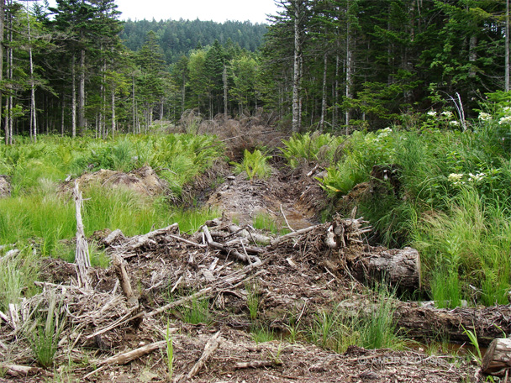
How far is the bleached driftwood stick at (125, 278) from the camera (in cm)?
247.9
